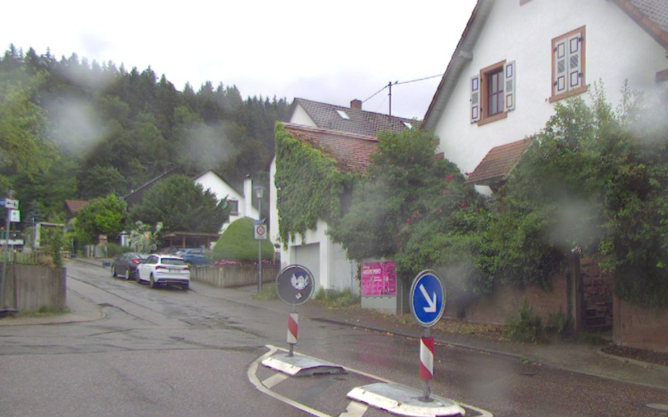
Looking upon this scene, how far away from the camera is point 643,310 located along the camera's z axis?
1329cm

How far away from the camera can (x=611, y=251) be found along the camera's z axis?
11.7m

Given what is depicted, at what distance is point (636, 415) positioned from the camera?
13068 millimetres

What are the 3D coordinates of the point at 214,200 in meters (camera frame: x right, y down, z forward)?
(-10.56, -0.60, 58.03)

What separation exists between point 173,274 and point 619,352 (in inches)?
859

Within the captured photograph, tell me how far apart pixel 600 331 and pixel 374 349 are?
27.5 ft

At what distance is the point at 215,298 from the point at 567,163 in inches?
677

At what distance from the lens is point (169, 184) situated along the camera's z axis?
168 feet

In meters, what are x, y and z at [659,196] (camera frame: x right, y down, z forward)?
(5.83, -0.20, 11.61)

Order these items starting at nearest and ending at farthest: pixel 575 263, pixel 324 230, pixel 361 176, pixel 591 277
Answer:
pixel 575 263 < pixel 591 277 < pixel 324 230 < pixel 361 176

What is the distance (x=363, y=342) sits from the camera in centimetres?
778

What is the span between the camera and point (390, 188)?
19866 mm

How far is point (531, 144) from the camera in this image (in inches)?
545

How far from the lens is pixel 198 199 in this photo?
52071mm

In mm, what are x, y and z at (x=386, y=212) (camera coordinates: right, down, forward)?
(1562, 133, 19442)

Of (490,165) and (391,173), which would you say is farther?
(391,173)

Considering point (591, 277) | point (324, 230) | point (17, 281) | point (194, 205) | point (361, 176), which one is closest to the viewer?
point (591, 277)

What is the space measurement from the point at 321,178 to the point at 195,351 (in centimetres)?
1394

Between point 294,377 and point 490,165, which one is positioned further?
point 490,165

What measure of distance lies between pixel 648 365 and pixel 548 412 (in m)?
3.59

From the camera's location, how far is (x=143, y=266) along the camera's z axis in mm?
31318

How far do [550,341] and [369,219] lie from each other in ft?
26.6

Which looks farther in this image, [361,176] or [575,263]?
[361,176]
